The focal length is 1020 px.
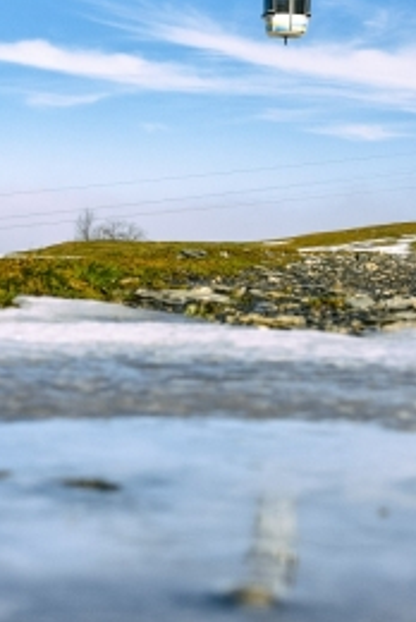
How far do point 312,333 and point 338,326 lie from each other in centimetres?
128

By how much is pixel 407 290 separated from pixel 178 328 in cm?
853

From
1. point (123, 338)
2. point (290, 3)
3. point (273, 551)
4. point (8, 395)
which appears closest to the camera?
point (273, 551)

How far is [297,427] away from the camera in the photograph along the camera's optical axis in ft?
18.0

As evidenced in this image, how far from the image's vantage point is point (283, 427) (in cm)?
547

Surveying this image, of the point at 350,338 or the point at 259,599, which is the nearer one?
the point at 259,599

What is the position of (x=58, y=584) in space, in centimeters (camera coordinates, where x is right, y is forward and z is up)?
(-43, 306, -78)

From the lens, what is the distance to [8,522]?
3709mm

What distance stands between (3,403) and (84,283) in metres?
9.94

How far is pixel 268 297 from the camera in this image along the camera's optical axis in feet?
50.4

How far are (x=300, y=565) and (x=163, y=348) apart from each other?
539cm

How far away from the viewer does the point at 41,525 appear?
3678 mm

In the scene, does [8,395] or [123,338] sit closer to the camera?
[8,395]

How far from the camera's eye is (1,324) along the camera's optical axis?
33.2 feet

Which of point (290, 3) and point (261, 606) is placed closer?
point (261, 606)

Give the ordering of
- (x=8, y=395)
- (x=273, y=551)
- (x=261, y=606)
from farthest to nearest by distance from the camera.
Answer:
(x=8, y=395) > (x=273, y=551) > (x=261, y=606)

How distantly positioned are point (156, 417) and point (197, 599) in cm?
283

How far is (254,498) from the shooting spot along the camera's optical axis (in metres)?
4.05

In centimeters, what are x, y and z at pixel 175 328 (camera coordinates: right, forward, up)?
(-30, 962, -16)

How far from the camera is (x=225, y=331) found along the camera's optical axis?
9.55 m

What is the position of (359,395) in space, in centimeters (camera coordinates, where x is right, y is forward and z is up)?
(95, 641, -53)

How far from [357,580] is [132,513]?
41.0 inches

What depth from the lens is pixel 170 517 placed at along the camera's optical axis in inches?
149
